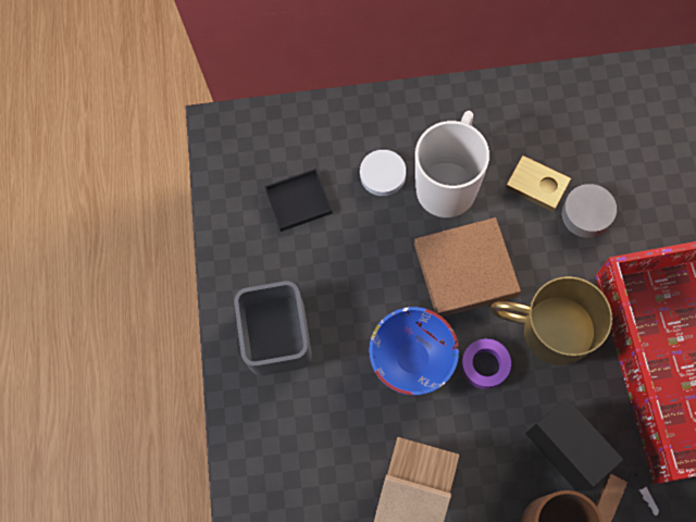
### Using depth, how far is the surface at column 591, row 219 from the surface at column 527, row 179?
9 cm

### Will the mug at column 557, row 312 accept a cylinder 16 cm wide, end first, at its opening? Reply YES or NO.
NO

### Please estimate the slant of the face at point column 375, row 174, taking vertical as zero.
90 deg

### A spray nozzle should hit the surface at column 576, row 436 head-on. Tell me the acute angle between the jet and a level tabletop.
90 deg

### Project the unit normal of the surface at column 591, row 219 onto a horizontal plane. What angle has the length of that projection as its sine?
0 deg

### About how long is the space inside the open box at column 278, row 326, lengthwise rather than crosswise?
8 cm

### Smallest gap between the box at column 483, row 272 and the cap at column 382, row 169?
7 cm

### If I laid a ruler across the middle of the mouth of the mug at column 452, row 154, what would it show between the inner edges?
8 cm

